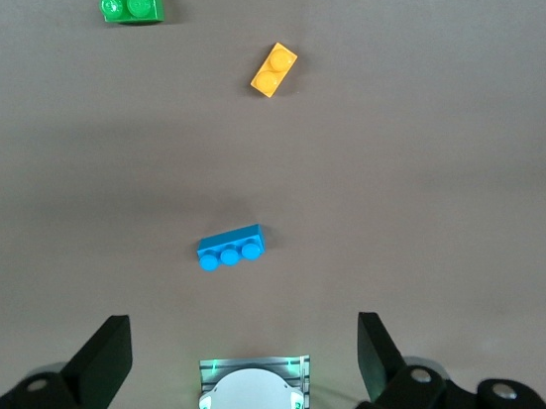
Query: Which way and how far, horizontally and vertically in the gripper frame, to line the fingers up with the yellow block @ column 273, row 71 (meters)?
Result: Right 0.014 meters and up 0.164 meters.
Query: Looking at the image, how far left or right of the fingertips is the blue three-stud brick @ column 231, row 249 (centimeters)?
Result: Left 4.6 centimeters.
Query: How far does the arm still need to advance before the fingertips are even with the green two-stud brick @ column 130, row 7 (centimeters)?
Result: ~30.0 centimeters.
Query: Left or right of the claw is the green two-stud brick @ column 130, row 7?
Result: Left.
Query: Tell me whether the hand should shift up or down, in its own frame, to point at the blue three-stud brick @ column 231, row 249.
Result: Down.
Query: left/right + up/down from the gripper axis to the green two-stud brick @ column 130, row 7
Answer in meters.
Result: Left 0.153 meters and up 0.232 meters.
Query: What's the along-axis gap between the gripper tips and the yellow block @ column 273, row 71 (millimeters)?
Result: ~332 millimeters.
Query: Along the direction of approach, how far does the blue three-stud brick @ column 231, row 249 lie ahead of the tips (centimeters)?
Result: ~38.0 centimeters.
